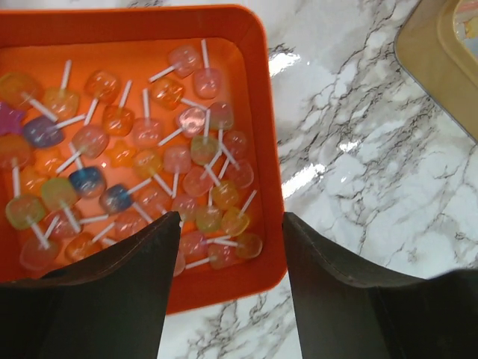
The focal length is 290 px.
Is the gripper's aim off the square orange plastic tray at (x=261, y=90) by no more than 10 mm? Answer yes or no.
no
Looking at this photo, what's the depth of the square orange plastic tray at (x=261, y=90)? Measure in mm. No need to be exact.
199
